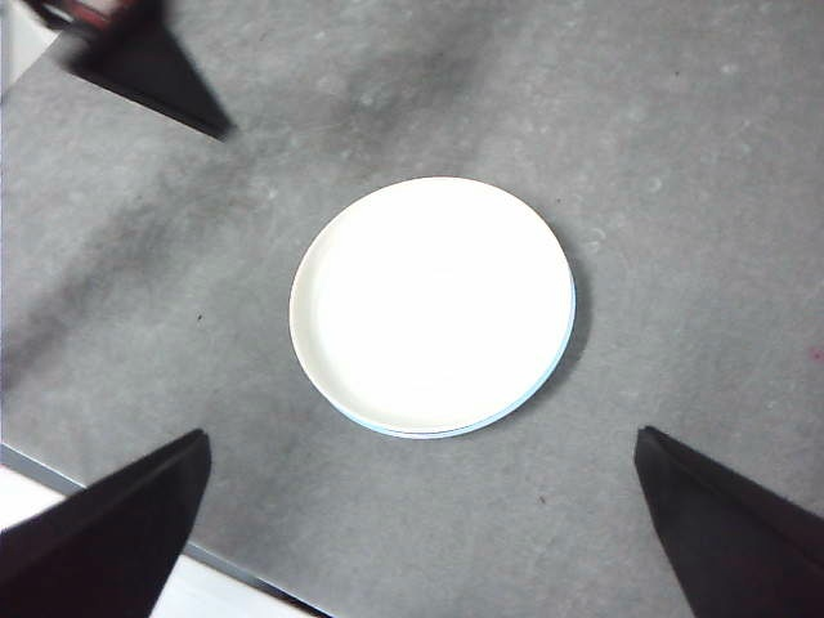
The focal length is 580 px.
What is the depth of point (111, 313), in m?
0.514
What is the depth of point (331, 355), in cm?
43.1
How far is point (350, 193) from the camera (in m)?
0.520
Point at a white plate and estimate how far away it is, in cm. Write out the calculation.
Location: (434, 305)
Edge pixels: (334, 406), (531, 208)
Size in the image = √((531 - 334)² + (406 - 208)²) = 279 px
True size ≈ 20.2 cm
Depth = focal length × true size / size in the image = 580 × 20.2 / 279 = 42.0 cm
